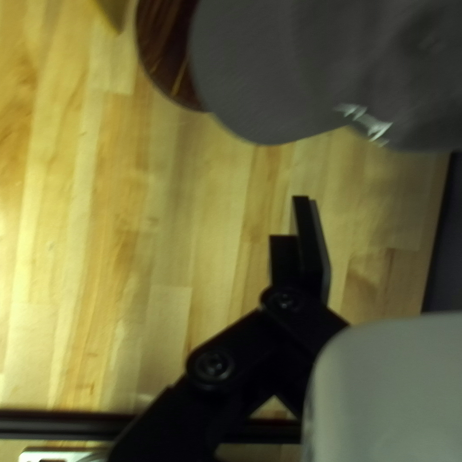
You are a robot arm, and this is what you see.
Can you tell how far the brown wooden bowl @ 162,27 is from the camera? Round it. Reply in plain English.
Approximately 46 cm.
